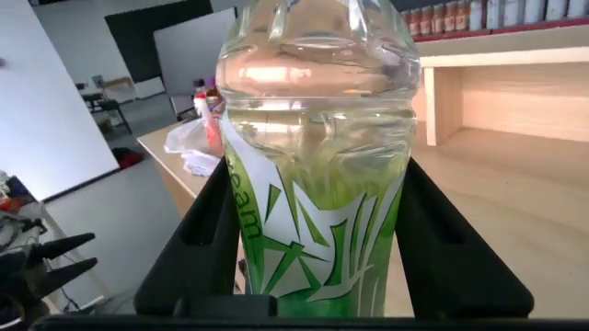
**Question:** Is the surface at (306, 221) further away from the camera than the surface at (176, 169)? Answer yes or no.
**Answer:** No

**Question:** Is the surface at (213, 197) further away from the camera than the surface at (447, 292)? Answer yes or no.
**Answer:** Yes

**Question:** Distance, the surface at (176, 169) to the surface at (455, 287)? Tell me briefly.
**Answer:** Close to 86.0 centimeters.

**Question:** depth of the surface at (455, 287)
Tell me briefly.
**Answer:** I'd estimate 6.9 centimeters.

**Question:** The surface at (317, 119) is less than 6 centimeters from camera, true? Answer yes or no.
**Answer:** No

**Question:** Camera-to-surface at (471, 270) range? Tell me briefly.
**Answer:** Close to 7.2 centimeters.

**Question:** dist the surface at (306, 221) to the surface at (317, 119)? Tell me briefly.
**Answer:** I get 3.0 centimeters.

**Question:** Can you measure the surface at (447, 292) to the surface at (471, 270)? Tell me briefly.
**Answer:** Around 0.8 centimeters, point to point.

